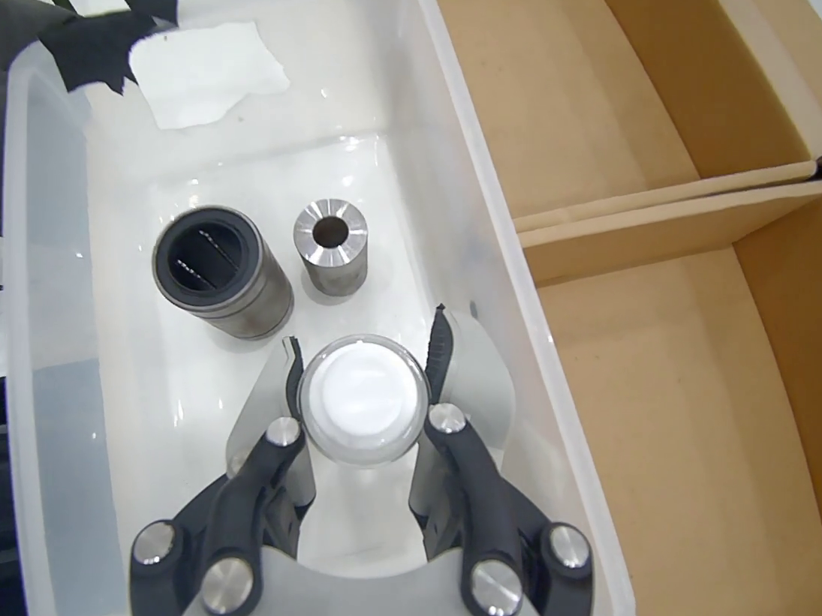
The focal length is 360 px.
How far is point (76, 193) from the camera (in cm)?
18.8
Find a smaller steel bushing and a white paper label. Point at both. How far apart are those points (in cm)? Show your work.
Smaller steel bushing: pixel (331, 247), depth ≈ 19.7 cm
White paper label: pixel (211, 71), depth ≈ 18.3 cm
Gap across the image ≈ 11.1 cm
Depth gap = 19.7 - 18.3 = 1.4 cm
Distance = sqrt(gap across the image^2 + depth gap^2) = sqrt(11.1^2 + 1.4^2) = 11.2 cm
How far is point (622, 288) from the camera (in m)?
0.230
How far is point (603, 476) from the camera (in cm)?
20.9
